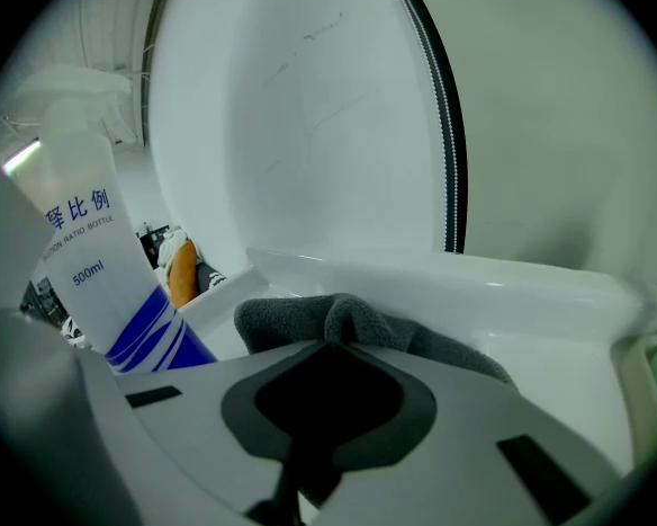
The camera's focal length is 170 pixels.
### Estimate the camera's range to pixel (416, 179). Tell me briefly.
The camera sees pixel (416, 179) at a depth of 0.100 m.

### Pixel (268, 268) and pixel (390, 297): which one is nearer to the camera? Tell me briefly.
Weighing pixel (268, 268) against pixel (390, 297) for camera distance, the nearer is pixel (390, 297).

### Estimate how far from the lens pixel (227, 119) is. Tell me briefly.
Pixel (227, 119) appears at a camera distance of 0.189 m.

### Pixel (433, 110) is less than 0.12 m from camera, true? Return a boolean.
False

### So is pixel (424, 300) further from the camera than 0.25 m, would you say? Return a boolean.
False

